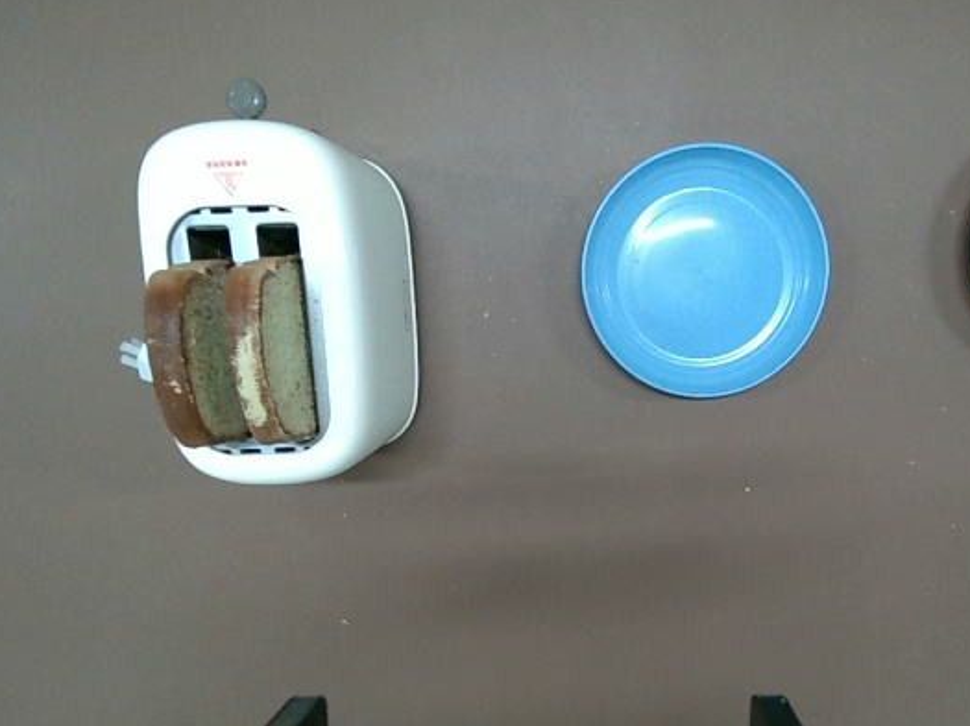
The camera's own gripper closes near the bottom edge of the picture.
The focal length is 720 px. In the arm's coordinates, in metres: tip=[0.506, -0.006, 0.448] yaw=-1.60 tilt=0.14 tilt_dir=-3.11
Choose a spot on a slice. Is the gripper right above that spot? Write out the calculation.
Slice: at (266, 289)
Going straight down, the gripper lands at: (569, 394)
Offset right in the picture ≈ -0.158 m
Offset up in the picture ≈ 0.094 m
Picture right, in the arm's axes = (cos(yaw), sin(yaw)) = (cos(-1.60), sin(-1.60)) = (-0.029, -1.000)
Picture up, in the arm's axes = (-sin(yaw), cos(yaw)) = (1.000, -0.029)
Move = offset right * picture right + offset up * picture up = -0.158 * (-0.029, -1.000) + 0.094 * (1.000, -0.029) = (0.099, 0.155) m
Target = tip + move = (0.506, -0.006) + (0.099, 0.155) = (0.605, 0.149) m
Length of the move = sqrt(0.099^2 + 0.155^2) = 0.184 m
Lined up (within 0.02 m)? 0.184 >= 0.02, so no
